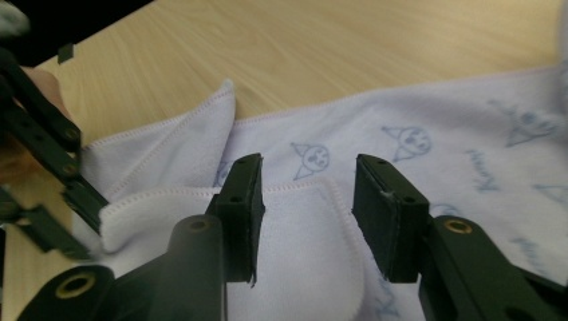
(1) From where the camera is, is the spot at pixel (x=64, y=64) the more distant one compared to the spot at pixel (x=67, y=138)?
A. Yes
B. No
Solution: A.
(2) The spot at pixel (x=564, y=110) or the spot at pixel (x=422, y=79): which one is nearer the camera?
A. the spot at pixel (x=564, y=110)
B. the spot at pixel (x=422, y=79)
Solution: A.
(3) The spot at pixel (x=359, y=87) — depth?
A. 6.5 cm
B. 21.4 cm
C. 11.8 cm
Solution: B.
(4) How far does the spot at pixel (x=320, y=211) lie from the point of view of this shot?
A. 11.5 cm
B. 23.1 cm
C. 8.1 cm
D. 16.3 cm
Solution: D.
(5) Camera-to-spot at pixel (x=488, y=109) range?
A. 11.9 cm
B. 8.1 cm
C. 17.6 cm
Solution: C.
(6) Checking: how far is the spot at pixel (x=67, y=138) from the spot at pixel (x=488, y=109)?
A. 25.3 cm
B. 4.4 cm
C. 7.9 cm
D. 14.1 cm
Solution: A.
